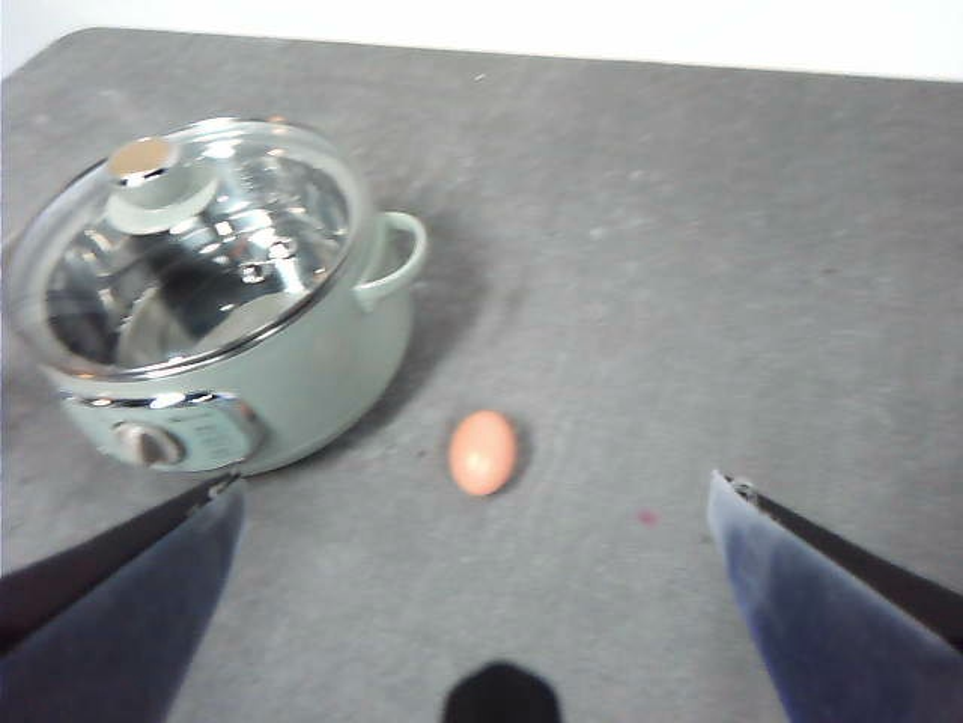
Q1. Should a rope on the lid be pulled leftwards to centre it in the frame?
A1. no

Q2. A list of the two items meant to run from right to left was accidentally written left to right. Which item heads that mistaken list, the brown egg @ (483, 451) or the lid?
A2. the lid

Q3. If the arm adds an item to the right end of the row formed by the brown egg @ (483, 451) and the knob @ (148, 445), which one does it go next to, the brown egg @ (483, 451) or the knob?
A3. the brown egg

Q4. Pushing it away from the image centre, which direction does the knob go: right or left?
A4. left

